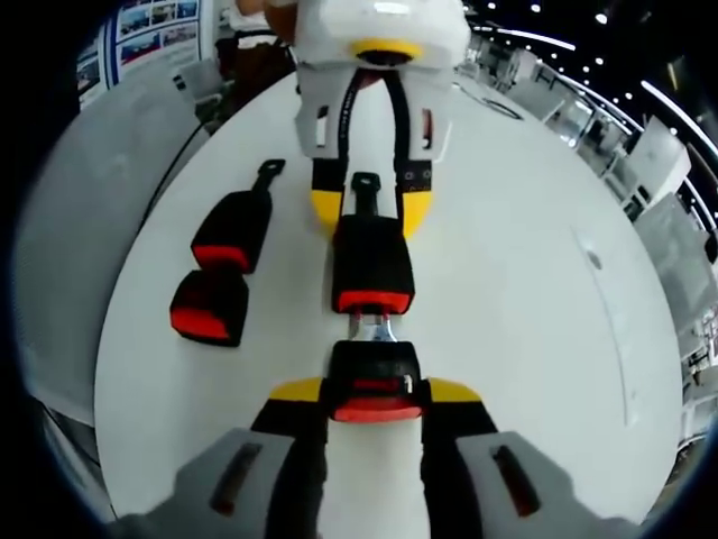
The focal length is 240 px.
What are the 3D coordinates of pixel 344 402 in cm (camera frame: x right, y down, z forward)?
(-1.1, 6.1, 10.1)

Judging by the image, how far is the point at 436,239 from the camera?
20.5 cm

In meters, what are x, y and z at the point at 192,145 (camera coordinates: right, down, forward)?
(-0.281, -0.207, 0.261)

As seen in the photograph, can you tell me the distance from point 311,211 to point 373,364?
0.483 feet

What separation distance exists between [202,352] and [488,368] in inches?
8.05

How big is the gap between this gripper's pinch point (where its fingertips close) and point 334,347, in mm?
30

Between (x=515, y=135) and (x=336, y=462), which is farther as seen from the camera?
(x=515, y=135)

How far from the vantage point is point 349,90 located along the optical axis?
11.3 centimetres

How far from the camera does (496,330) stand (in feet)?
0.540

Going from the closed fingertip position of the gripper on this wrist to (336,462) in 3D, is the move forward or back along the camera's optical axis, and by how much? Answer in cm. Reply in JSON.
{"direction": "back", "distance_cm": 1.8}

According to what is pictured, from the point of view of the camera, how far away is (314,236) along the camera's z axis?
19.1 cm

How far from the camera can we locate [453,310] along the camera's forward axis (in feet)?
0.558

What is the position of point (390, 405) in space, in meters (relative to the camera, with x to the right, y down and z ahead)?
(0.012, 0.064, 0.102)

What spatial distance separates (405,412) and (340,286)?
0.258 ft

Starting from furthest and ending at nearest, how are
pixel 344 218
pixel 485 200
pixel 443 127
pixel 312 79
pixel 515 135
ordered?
pixel 515 135 → pixel 485 200 → pixel 344 218 → pixel 443 127 → pixel 312 79

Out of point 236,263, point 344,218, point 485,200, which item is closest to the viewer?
point 236,263

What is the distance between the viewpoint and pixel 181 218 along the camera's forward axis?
187 millimetres

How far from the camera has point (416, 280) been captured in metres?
0.180

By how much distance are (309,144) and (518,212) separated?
0.861 ft

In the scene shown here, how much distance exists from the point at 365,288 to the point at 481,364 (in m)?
0.103

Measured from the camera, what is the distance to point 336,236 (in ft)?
0.558

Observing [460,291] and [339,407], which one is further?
[460,291]

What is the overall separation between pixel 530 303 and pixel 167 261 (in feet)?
1.106

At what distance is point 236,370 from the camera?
0.128m

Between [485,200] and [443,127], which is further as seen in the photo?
[485,200]

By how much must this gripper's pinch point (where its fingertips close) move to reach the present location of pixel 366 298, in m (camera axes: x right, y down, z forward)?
(-0.005, -0.048, 0.015)

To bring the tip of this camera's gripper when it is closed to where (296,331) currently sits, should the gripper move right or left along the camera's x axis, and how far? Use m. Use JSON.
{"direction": "left", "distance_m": 0.050}
